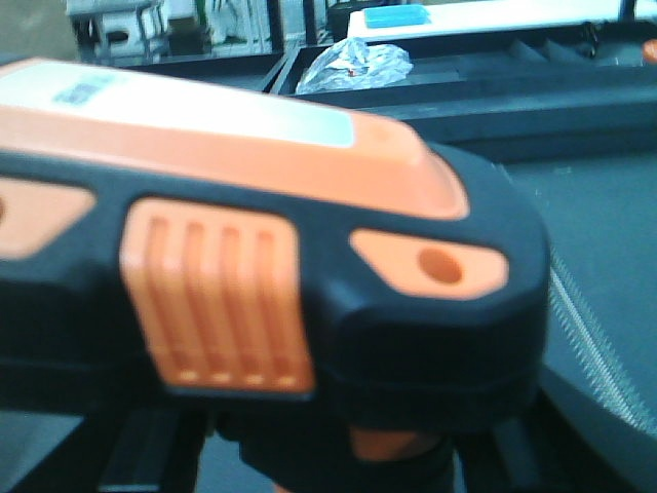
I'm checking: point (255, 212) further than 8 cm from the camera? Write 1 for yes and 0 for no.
0
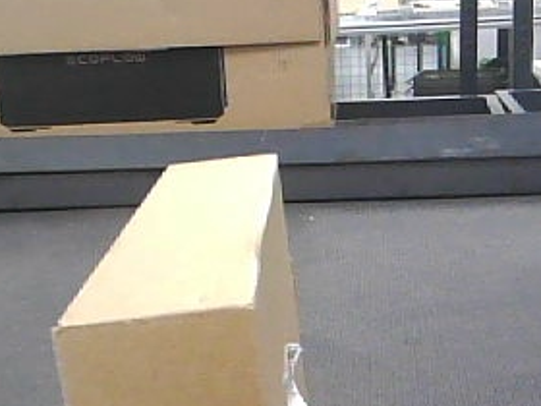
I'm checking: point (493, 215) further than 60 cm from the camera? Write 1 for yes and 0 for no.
1
